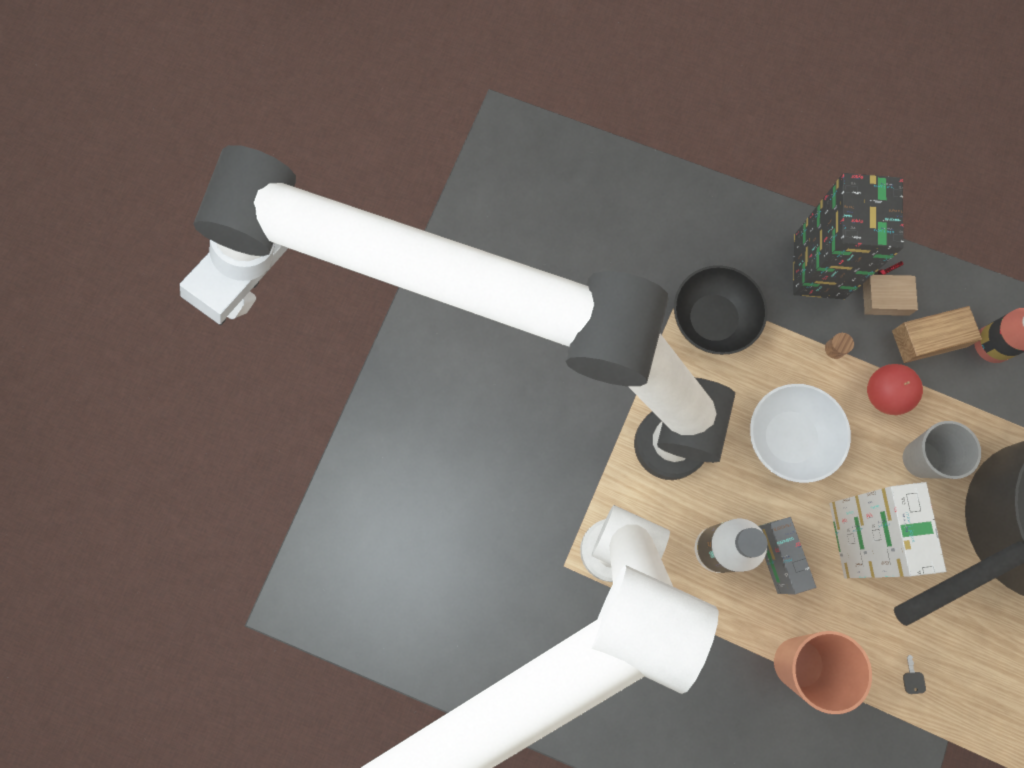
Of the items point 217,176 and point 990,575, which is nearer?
point 217,176

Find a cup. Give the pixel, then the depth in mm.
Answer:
(943,452), 1068 mm

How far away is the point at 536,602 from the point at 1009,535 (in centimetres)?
53.2

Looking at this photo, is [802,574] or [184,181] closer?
[802,574]

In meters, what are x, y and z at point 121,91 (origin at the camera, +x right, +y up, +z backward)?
(-0.915, 0.685, -2.061)

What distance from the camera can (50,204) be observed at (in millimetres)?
1997

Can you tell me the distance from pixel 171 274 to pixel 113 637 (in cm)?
77.9

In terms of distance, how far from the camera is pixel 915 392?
1043mm

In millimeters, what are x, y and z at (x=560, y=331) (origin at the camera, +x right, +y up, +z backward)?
(38, 42, -698)

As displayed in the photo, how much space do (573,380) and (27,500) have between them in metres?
1.34

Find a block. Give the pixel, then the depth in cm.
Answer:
(936, 334), 107.8 cm

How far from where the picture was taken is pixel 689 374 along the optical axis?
81.1 cm

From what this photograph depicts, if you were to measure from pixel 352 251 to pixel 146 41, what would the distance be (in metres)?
1.70

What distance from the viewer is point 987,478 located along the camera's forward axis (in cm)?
103.2

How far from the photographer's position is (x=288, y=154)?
202.4cm

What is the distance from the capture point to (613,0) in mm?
2112

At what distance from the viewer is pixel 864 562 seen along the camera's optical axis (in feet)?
3.22

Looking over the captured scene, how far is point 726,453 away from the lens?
42.61 inches

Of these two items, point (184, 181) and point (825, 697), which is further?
point (184, 181)
